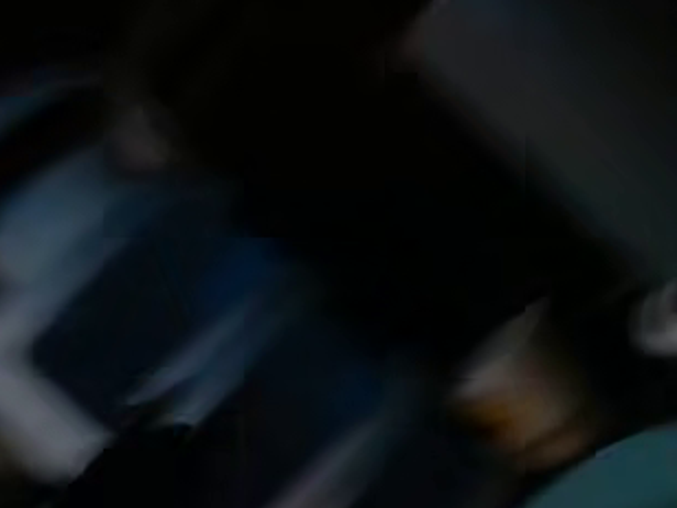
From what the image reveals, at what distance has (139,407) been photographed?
0.538m

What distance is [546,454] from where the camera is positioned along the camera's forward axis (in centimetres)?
55.7

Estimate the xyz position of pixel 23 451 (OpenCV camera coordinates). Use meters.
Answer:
(-0.190, 0.119, 0.536)

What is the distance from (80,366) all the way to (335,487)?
171mm

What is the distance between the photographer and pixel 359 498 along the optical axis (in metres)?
0.547

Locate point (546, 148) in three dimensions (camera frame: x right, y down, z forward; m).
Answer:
(0.097, -0.049, 0.418)

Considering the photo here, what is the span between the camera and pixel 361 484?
0.548 meters

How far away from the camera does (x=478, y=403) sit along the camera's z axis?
57.2cm

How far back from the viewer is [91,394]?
536mm

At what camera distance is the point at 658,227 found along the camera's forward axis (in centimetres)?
40.9

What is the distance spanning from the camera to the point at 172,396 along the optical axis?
54.4 cm

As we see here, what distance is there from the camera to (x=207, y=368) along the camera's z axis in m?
0.551

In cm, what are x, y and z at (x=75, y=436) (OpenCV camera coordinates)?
(-15.6, 10.8, 52.8)
